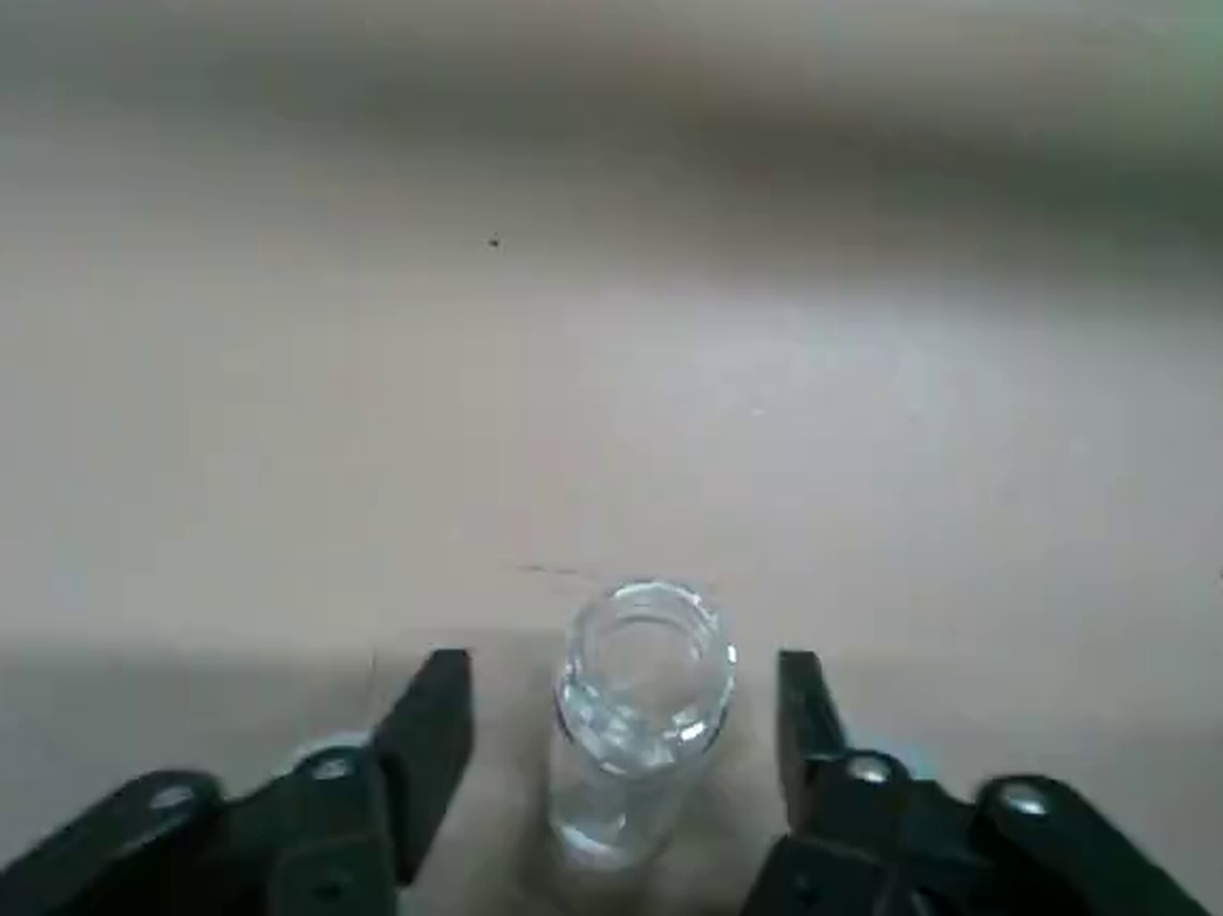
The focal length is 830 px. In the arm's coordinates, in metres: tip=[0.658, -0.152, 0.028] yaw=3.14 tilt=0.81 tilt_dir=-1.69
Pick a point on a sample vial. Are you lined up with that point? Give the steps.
Sample vial: at (647, 671)
Spot straight below the gripper: (627, 684)
Gap right in the picture ~ 0.003 m
Gap up in the picture ~ -0.001 m
Picture right, in the arm's axes = (cos(yaw), sin(yaw)) = (cos(3.14), sin(3.14)) = (-1.000, 0.002)
Picture up, in the arm's axes = (-sin(yaw), cos(yaw)) = (-0.002, -1.000)
Move = gap right * picture right + gap up * picture up = 0.003 * (-1.000, 0.002) + (-0.001) * (-0.002, -1.000) = (-0.003, 0.001) m
Target = tip + move = (0.658, -0.152) + (-0.003, 0.001) = (0.655, -0.151) m
Length of the move = sqrt((-0.003)**2 + 0.001**2) = 0.003 m
Lined up (within 0.02 m)? 0.003 < 0.02, so yes
